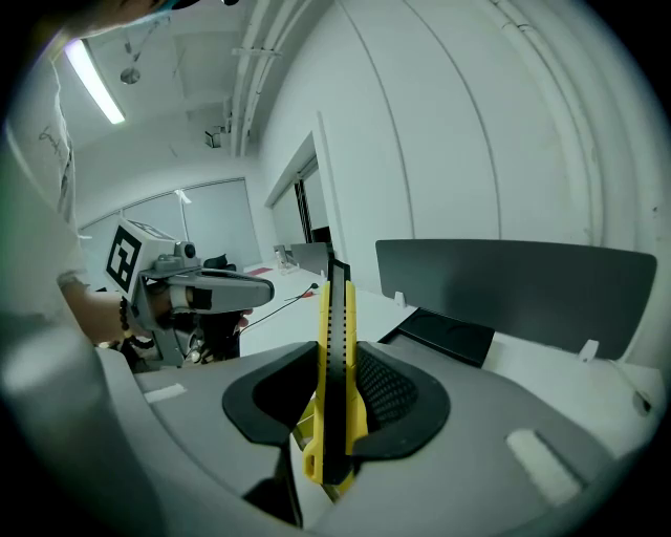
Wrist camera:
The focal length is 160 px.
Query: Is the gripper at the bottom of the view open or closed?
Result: It is mostly closed, with its black fingers around a yellow and black object.
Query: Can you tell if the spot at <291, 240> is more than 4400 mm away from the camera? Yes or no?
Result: no
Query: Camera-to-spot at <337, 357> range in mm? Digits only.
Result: 108
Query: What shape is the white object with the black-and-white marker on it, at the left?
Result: Roughly a cube
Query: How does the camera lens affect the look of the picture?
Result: It is a wide fisheye view, with curved lines and dark corners.
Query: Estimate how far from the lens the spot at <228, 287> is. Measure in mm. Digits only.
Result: 133
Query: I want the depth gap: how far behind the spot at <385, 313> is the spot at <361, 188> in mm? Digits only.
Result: 184
